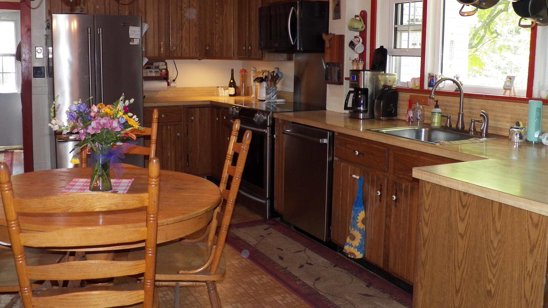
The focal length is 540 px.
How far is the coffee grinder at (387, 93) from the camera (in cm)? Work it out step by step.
Edge pixels: (387, 73), (385, 119)
Actual size ≈ 35.6 cm
Size in pixels = √((387 − 385)² + (119 − 73)²) = 46 px
Depth = focal length × actual size / size in pixels = 540 × 35.6 / 46 = 417.9 cm
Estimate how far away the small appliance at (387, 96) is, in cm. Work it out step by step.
Edge pixels: (387, 73), (385, 120)
Actual size ≈ 35.7 cm
Size in pixels = √((387 − 385)² + (120 − 73)²) = 47 px
Depth = focal length × actual size / size in pixels = 540 × 35.7 / 47 = 410.2 cm
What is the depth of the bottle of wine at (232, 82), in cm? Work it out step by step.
Edge pixels: (232, 68), (232, 96)
Actual size ≈ 31.3 cm
Size in pixels = 96 − 68 = 28 px
Depth = focal length × actual size / size in pixels = 540 × 31.3 / 28 = 603.6 cm
